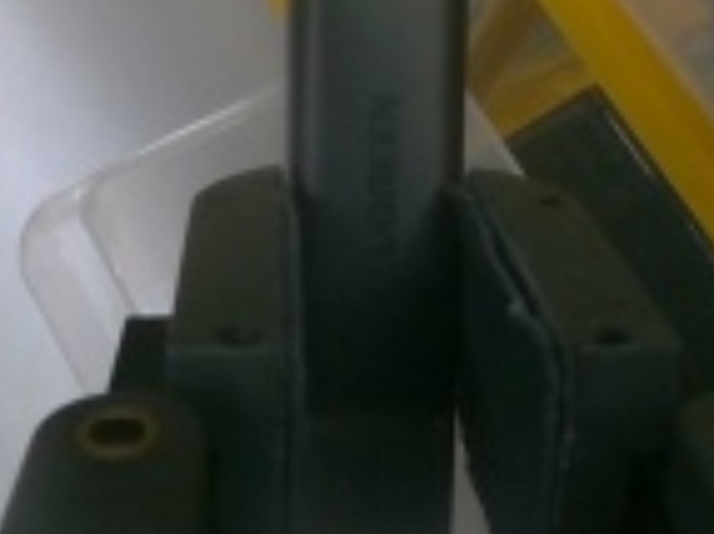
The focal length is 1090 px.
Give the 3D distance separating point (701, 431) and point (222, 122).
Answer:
119 mm
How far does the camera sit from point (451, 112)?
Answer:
92 mm
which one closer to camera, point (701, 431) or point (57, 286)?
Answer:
Point (701, 431)
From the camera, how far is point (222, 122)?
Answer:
176 mm
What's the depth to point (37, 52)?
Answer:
282 mm
